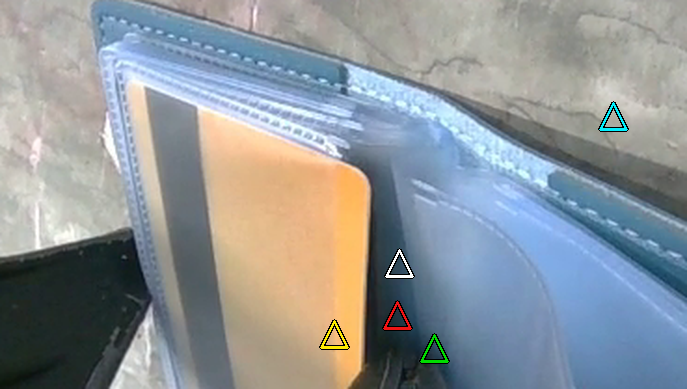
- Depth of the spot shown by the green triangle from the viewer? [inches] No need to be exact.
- around 5 inches
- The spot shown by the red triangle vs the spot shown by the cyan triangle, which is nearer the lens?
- the spot shown by the cyan triangle
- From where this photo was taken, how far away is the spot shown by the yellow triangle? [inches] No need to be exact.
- around 6 inches
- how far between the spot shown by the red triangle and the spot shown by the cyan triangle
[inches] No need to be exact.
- around 2 inches
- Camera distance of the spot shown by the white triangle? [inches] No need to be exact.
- around 5 inches
